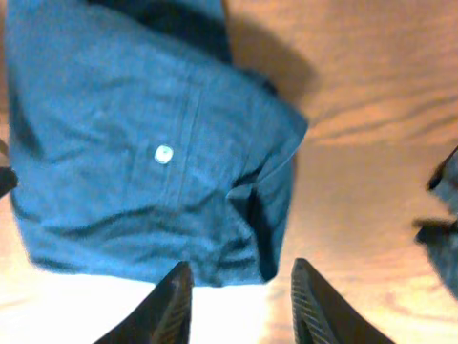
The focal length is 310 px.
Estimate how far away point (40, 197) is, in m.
0.27
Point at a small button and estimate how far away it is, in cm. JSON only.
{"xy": [163, 154], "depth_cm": 28.0}
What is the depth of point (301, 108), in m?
0.31
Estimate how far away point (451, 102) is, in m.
0.31
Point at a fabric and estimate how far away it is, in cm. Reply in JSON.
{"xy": [157, 134], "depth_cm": 27.1}
